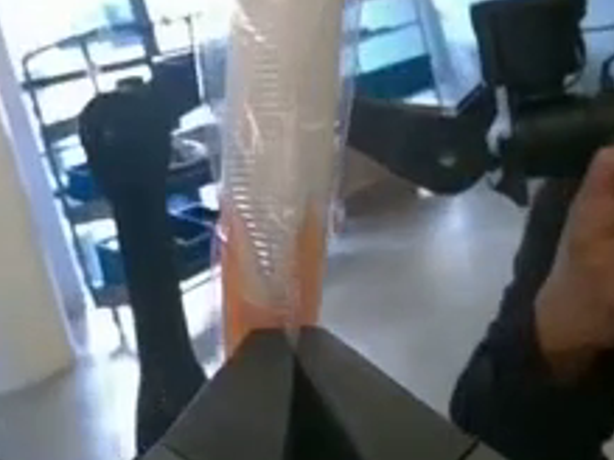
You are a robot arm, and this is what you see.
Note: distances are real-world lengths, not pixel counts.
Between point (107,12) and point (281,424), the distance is 5.27 metres.
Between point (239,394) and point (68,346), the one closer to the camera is point (239,394).
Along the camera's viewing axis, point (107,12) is 5.07 metres out.
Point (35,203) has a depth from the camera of 4.67 metres.
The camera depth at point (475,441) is 0.08 metres.
